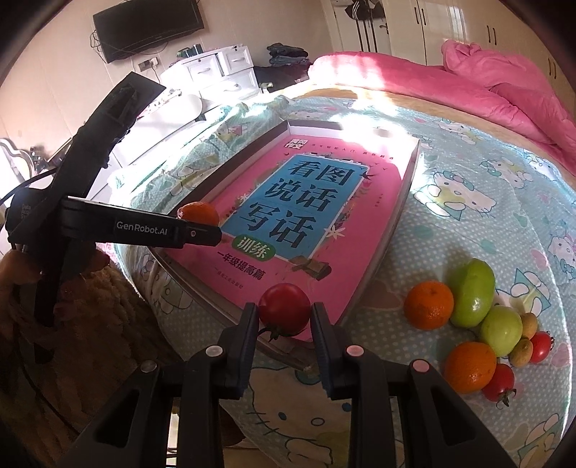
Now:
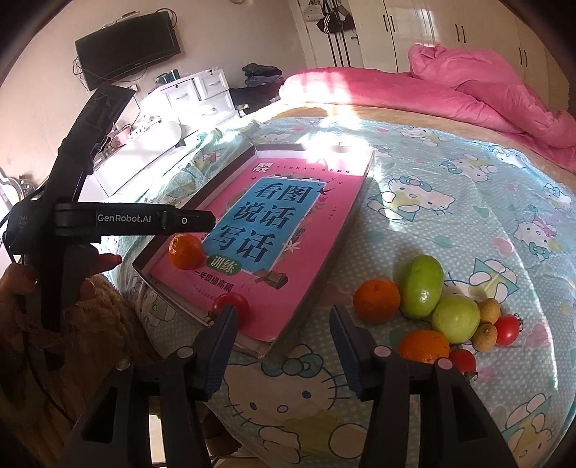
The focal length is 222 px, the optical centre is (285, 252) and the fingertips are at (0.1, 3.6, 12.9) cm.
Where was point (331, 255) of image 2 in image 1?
[383, 247]
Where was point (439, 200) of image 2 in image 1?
[482, 201]
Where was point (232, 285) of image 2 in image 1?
[264, 272]
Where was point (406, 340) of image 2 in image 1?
[457, 352]
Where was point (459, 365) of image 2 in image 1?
[501, 381]
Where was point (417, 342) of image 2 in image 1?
[469, 355]
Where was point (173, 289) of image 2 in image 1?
[191, 271]
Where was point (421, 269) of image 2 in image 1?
[477, 275]
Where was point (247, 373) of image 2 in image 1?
[277, 379]
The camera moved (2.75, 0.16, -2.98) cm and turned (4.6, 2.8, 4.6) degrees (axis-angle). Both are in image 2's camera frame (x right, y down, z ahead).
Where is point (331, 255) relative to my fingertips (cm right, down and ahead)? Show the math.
In image 1: (383, 247)
Lens distortion: too large to triangulate
Depth: about 18.1 cm
Right of the camera = (x - centre x) * depth / focal length = (331 - 285) * 18.1 / 222 = 3.8 cm
Down from the camera = (y - centre y) * depth / focal length = (255 - 252) * 18.1 / 222 = 0.2 cm
Offset = (right, down, depth) - fingertips = (3.8, 0.2, 18.1) - (0.1, 3.6, 12.9) = (3.7, -3.4, 5.2) cm
Would the fingertips close on that exact spot? no
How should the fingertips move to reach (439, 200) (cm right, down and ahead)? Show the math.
In image 1: (482, 201)
Lens distortion: too large to triangulate
Depth: about 23.3 cm
Right of the camera: about 20.1 cm
Down from the camera: about -6.8 cm
Offset = (right, down, depth) - fingertips = (20.1, -6.8, 23.3) - (0.1, 3.6, 12.9) = (20.0, -10.4, 10.4) cm
Would the fingertips close on that exact spot? no
